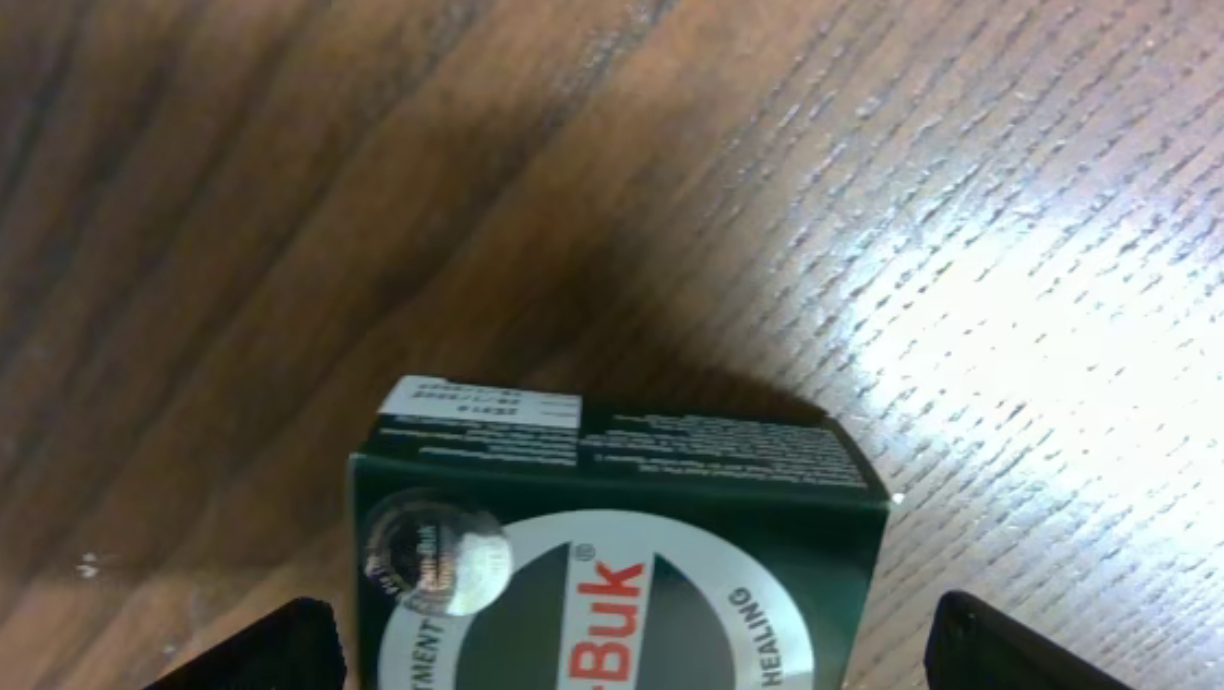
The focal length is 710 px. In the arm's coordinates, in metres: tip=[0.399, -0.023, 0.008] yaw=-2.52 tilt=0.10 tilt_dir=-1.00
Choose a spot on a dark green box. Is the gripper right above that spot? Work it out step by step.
Dark green box: pixel (686, 536)
Spot straight below the gripper: (608, 630)
Gap right in the picture ≈ 0.009 m
Gap up in the picture ≈ 0.019 m
Picture right, in the arm's axes = (cos(yaw), sin(yaw)) = (cos(-2.52), sin(-2.52)) = (-0.813, -0.582)
Picture up, in the arm's axes = (-sin(yaw), cos(yaw)) = (0.582, -0.813)
Move = gap right · picture right + gap up · picture up = 0.009 · (-0.813, -0.582) + 0.019 · (0.582, -0.813) = (0.004, -0.021) m
Target = tip + move = (0.399, -0.023) + (0.004, -0.021) = (0.403, -0.044) m
Distance to move = √(0.004² + (-0.021)²) = 0.021 m
Lined up (within 0.02 m)? 0.021 ≥ 0.02, so no
